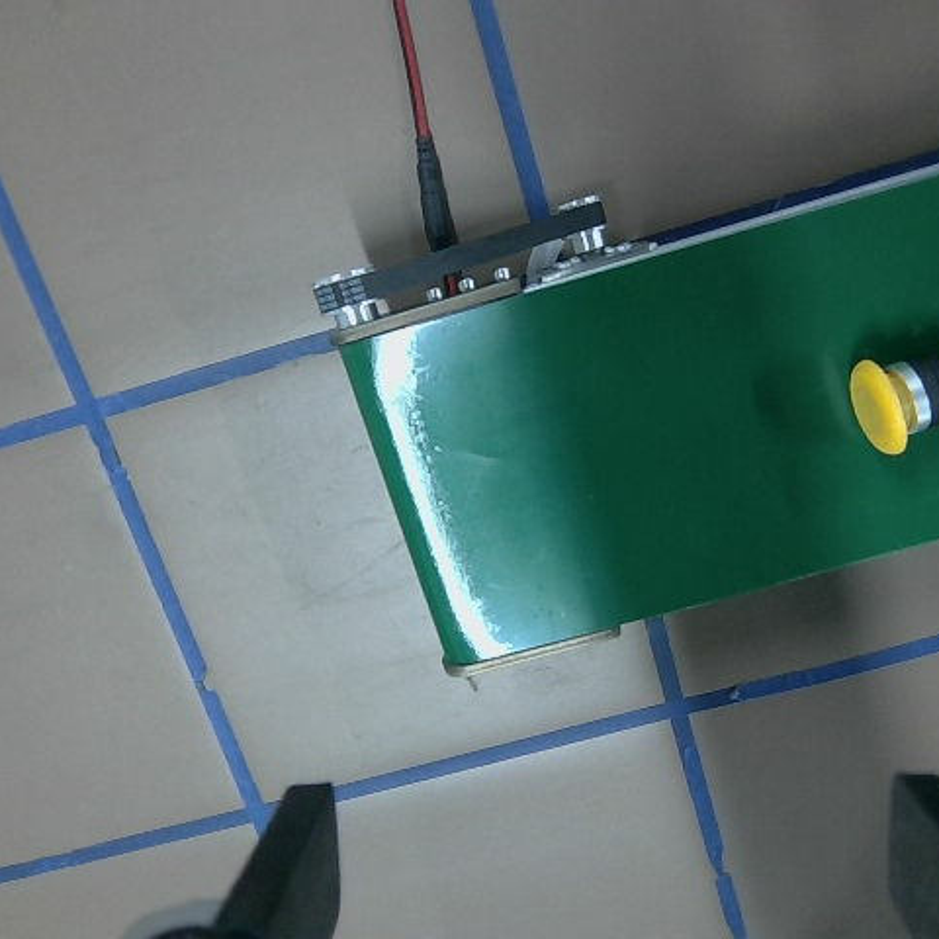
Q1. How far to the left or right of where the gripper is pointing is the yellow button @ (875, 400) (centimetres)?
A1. right 11.8

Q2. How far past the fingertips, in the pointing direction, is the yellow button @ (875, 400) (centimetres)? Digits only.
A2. 20.2

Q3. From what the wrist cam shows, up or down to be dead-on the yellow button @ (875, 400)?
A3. up

